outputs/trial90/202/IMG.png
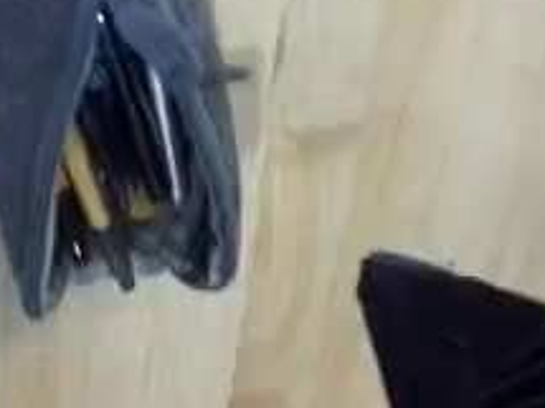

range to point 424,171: 459 millimeters
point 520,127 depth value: 469 millimeters
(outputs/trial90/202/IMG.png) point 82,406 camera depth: 450 millimeters
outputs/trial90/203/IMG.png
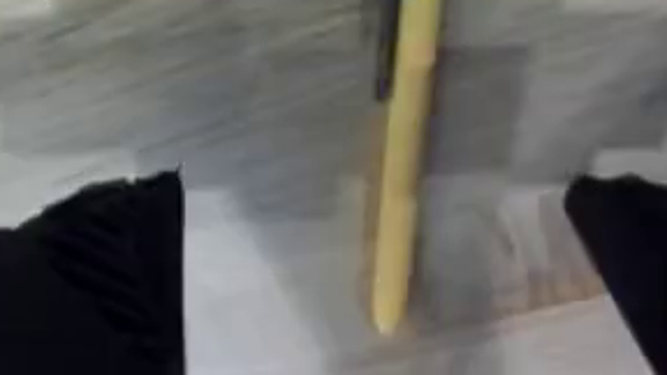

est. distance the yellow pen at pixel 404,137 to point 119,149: 76 millimeters
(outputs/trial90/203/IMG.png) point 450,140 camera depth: 240 millimeters
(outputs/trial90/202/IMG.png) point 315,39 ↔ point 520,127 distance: 121 millimeters
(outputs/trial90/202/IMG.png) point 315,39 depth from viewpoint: 410 millimeters
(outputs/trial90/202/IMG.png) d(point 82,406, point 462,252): 208 millimeters
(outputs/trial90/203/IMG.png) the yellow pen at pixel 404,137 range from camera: 227 millimeters
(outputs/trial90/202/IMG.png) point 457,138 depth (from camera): 458 millimeters
